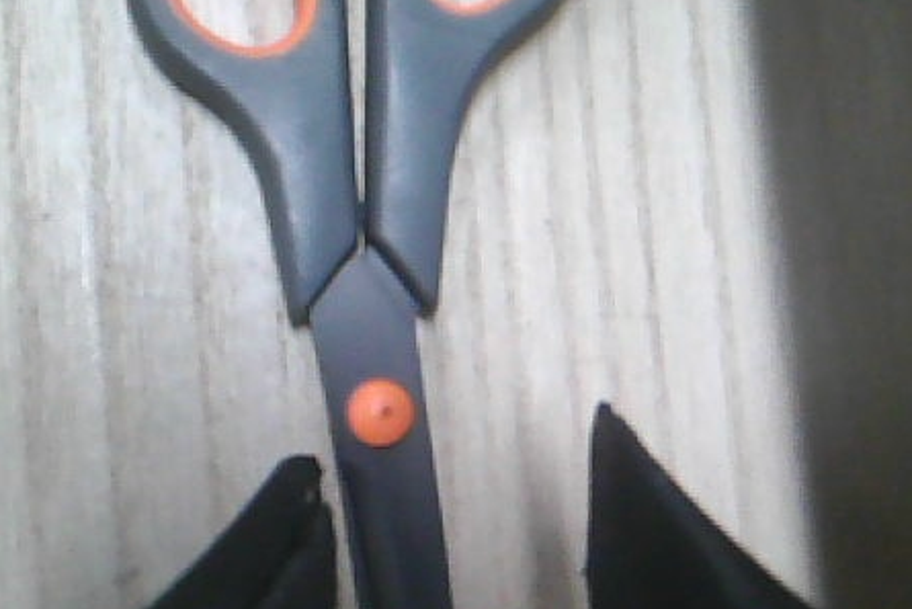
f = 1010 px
If the jaws kept going straight ahead, would they pass within 0.01 meters of the scissors? Write 1 for yes and 0 for no.
Answer: 0
I need the approach-axis distance from the fingertips to the scissors.
Answer: 0.046 meters or so.
